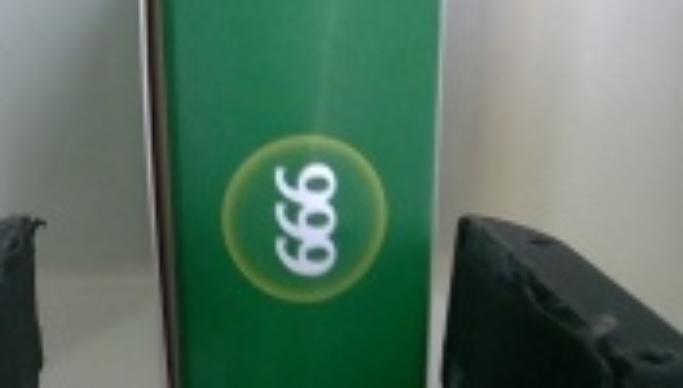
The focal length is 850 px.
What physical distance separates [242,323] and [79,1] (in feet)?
0.459

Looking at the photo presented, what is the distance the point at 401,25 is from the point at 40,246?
16.5cm

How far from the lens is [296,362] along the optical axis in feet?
0.326

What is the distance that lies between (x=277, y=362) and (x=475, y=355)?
2.2 cm

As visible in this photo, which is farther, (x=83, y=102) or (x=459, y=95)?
(x=459, y=95)

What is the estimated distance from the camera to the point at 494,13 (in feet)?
0.773

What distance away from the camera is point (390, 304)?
0.324 ft

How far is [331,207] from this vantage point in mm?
83

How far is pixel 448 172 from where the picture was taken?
0.241 metres

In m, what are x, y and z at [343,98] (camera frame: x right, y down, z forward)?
(0.000, -0.009, 0.079)

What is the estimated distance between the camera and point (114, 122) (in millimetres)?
216

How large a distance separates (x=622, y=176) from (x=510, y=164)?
0.034m

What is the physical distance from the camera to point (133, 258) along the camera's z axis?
22.4 centimetres

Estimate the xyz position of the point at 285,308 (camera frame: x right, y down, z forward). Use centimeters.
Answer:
(-0.7, 1.3, 9.8)

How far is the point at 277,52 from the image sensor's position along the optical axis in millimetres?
77

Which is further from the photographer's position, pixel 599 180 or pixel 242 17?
pixel 599 180

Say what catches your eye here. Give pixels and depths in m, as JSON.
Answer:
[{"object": "green box", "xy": [300, 195], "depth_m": 0.087}]

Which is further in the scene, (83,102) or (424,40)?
(83,102)
